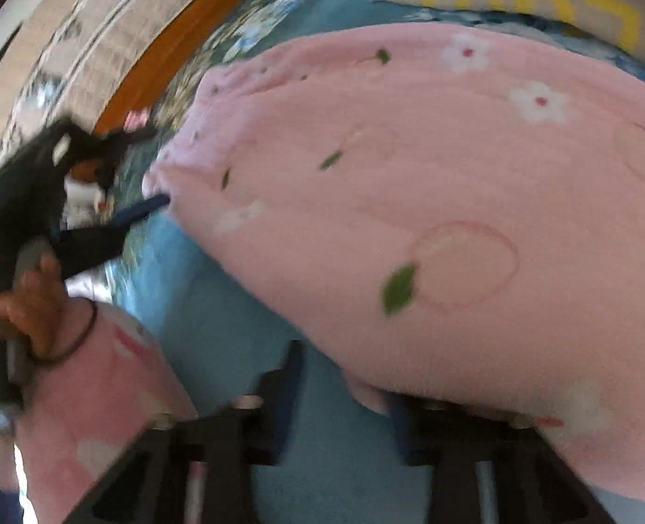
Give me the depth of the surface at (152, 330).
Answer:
10.5 inches
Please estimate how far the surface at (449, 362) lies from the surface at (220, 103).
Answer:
11.7 inches
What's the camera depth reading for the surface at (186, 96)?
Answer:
17.9 inches
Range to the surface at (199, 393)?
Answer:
7.8 inches
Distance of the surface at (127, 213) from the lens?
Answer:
8.1 inches
